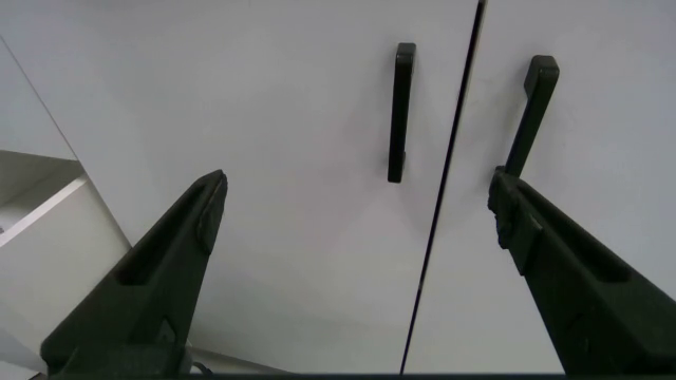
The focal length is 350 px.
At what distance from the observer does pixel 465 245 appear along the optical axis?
31.2cm

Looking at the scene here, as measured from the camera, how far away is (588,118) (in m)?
0.22

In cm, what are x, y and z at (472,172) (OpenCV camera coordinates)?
(10.5, -1.4, 26.7)

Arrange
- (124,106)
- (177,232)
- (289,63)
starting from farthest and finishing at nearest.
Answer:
(124,106) > (289,63) > (177,232)

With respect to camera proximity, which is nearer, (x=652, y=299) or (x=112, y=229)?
(x=652, y=299)

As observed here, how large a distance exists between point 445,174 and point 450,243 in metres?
0.07

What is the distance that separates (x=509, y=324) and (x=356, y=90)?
0.29 m

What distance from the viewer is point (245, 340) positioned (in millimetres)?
552

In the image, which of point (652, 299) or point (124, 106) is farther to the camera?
point (124, 106)

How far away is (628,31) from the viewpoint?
0.19 meters

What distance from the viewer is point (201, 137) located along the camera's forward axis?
12.64 inches

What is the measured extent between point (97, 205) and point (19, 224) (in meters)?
0.08

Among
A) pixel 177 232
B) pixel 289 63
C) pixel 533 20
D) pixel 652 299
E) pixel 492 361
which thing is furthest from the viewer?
pixel 492 361

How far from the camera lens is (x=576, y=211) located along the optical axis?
264 mm

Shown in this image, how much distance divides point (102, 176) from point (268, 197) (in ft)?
0.68

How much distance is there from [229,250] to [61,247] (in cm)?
20.1

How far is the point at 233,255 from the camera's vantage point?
0.42 metres

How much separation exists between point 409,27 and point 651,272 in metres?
0.28

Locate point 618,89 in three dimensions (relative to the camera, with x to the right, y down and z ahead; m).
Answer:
(0.172, -0.062, 0.209)

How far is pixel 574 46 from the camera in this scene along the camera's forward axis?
20.1 cm

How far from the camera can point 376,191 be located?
0.994 ft

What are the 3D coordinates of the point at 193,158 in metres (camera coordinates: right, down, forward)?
(-0.140, -0.032, 0.339)

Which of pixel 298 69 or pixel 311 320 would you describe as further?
pixel 311 320
